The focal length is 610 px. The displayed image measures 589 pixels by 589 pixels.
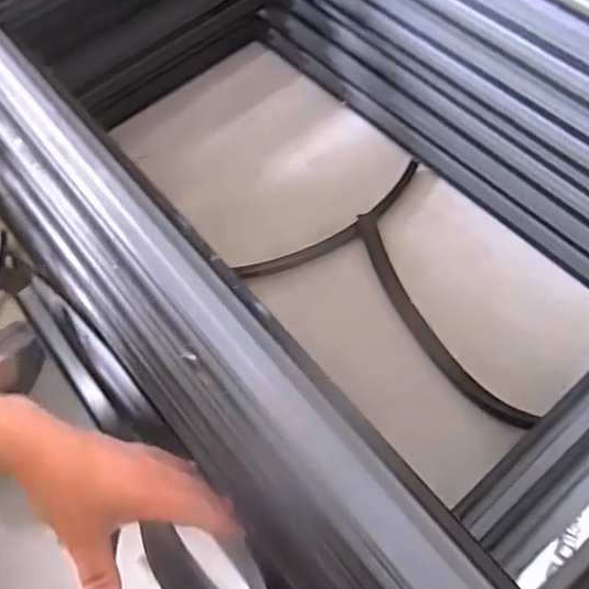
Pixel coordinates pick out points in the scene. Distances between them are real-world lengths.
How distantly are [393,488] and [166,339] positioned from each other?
25.8 cm

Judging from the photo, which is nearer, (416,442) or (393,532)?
(393,532)

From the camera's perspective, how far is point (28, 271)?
101.1 cm

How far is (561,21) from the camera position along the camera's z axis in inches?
29.13

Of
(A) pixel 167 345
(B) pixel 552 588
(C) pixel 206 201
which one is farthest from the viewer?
(C) pixel 206 201

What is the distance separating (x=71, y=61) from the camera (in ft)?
3.29

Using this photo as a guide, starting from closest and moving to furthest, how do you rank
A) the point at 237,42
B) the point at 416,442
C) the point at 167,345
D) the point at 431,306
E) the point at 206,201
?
1. the point at 167,345
2. the point at 416,442
3. the point at 431,306
4. the point at 206,201
5. the point at 237,42

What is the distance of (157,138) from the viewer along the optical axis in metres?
1.10

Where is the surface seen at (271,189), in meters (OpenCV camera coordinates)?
(-0.038, -0.177, 1.025)

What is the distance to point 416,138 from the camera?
3.377 feet

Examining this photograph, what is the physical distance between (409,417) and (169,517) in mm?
452

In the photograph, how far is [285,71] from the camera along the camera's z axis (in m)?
1.18

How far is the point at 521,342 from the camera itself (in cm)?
86.5

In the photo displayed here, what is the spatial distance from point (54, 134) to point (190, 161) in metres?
0.48

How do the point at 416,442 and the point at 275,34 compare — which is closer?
the point at 416,442

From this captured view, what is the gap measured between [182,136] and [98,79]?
0.17 meters

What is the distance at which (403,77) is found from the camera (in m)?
1.00

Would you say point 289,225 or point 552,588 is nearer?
point 552,588

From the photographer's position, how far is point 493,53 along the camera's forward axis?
84.4 centimetres

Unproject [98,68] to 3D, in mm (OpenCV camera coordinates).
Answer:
(-331, -382, 1039)

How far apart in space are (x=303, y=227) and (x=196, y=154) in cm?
26.1

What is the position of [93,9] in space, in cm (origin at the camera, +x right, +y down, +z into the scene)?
(-33.4, -47.5, 101.8)

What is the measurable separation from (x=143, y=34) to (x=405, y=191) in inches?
20.72
